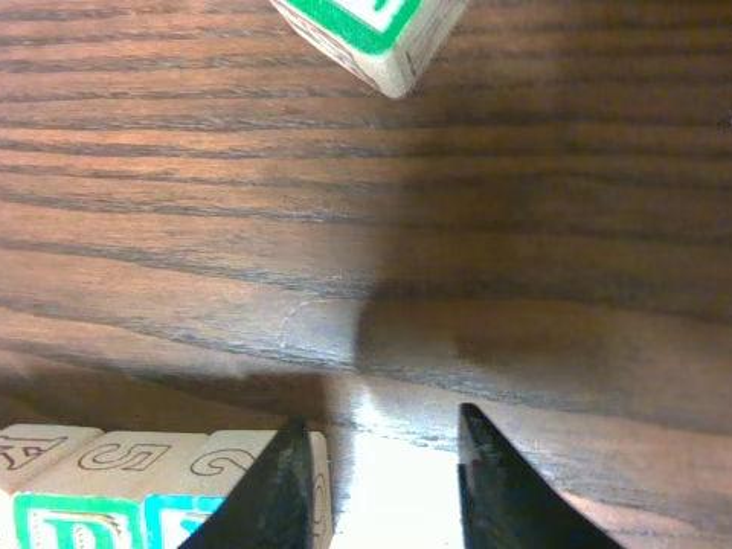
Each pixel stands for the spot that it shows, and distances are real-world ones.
Q: distance from the point at [57, 191] to the point at [435, 95]? Reply in plain English.
A: Approximately 0.098 meters.
Q: please estimate depth for the point at [34, 40]
Reply in plain English.
A: Around 0.123 meters.
Q: Can you tell how far the point at [435, 95] is from the camera? Reply in plain English.
A: It's roughly 0.108 meters from the lens.
Q: What's the camera's distance to the point at [57, 191]? Reply in plain English.
A: Somewhere near 0.127 meters.
Q: How far off is the point at [281, 131] from whoever took this picture? Reply in plain English.
A: 0.115 meters, roughly.
Q: How far from the camera would you say the point at [636, 203] is? Reply in plain English.
A: The point at [636, 203] sits about 0.104 meters away.
